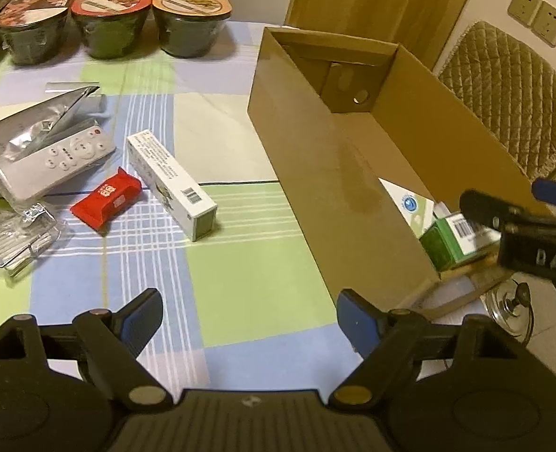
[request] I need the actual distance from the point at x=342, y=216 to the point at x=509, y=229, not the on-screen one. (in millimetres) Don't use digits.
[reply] one hundred forty-eight millimetres
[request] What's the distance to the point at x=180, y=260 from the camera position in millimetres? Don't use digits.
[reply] three hundred six millimetres
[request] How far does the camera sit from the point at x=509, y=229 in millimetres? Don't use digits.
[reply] one hundred forty-seven millimetres
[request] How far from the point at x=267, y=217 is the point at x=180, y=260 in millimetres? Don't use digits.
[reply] one hundred two millimetres
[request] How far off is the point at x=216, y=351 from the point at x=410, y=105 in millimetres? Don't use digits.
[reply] four hundred one millimetres
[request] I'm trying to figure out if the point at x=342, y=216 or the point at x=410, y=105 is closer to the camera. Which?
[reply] the point at x=342, y=216
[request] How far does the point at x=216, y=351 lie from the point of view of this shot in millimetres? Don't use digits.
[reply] two hundred sixty-four millimetres
